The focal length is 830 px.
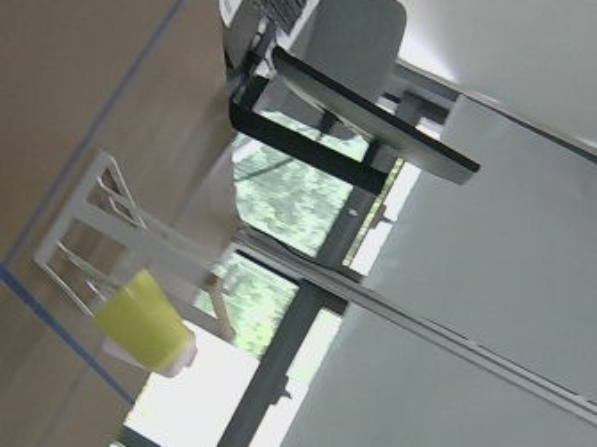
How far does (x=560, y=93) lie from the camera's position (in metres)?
2.938

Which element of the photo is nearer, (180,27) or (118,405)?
(180,27)

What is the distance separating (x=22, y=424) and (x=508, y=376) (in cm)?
90.2

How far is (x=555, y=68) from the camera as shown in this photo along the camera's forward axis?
2.833 m

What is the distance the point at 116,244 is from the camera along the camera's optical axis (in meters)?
1.005

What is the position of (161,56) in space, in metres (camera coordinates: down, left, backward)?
(-0.175, 0.144, -0.870)

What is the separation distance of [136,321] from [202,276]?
0.078 m

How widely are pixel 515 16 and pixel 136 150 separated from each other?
6.744 ft

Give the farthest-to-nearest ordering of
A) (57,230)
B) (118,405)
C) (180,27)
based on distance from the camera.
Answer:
1. (118,405)
2. (180,27)
3. (57,230)

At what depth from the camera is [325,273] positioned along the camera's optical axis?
1.562 meters

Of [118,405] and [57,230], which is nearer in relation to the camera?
[57,230]

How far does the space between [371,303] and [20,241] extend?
906 mm

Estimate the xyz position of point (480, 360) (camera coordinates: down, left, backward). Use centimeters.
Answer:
(25.2, -33.1, -153.4)

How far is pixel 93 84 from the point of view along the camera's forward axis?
752 mm

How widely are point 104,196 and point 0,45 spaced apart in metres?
0.320

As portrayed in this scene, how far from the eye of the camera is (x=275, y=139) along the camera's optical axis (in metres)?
1.399

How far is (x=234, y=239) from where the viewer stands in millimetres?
1607

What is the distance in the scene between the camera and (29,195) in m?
0.732

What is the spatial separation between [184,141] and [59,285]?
27.7cm

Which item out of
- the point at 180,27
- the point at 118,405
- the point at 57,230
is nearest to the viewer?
the point at 57,230

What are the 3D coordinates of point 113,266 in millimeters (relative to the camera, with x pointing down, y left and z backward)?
(54, 234, -1029)

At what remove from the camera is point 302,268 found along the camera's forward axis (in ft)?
5.137
